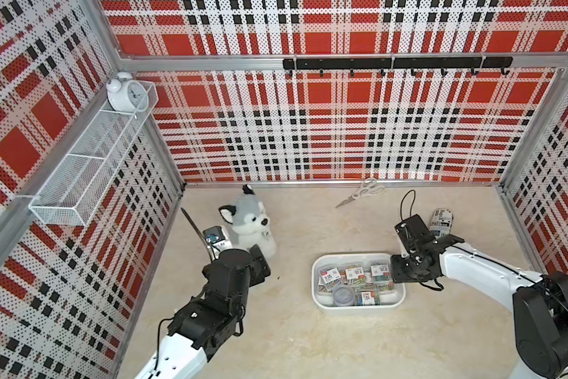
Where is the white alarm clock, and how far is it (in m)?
(124, 94), 0.811 m
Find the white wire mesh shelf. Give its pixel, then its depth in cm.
(72, 196), 69.5 cm
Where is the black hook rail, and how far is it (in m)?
(380, 63), 0.904 m
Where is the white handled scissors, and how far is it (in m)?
(369, 186), 1.226 m
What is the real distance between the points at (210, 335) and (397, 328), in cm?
53.5
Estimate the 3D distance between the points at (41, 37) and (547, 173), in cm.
131.5
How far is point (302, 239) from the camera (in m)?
1.08
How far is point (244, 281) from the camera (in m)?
0.59
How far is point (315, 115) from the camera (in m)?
1.08
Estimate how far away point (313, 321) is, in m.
0.91
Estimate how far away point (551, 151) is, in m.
1.04
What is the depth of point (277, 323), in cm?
91.3
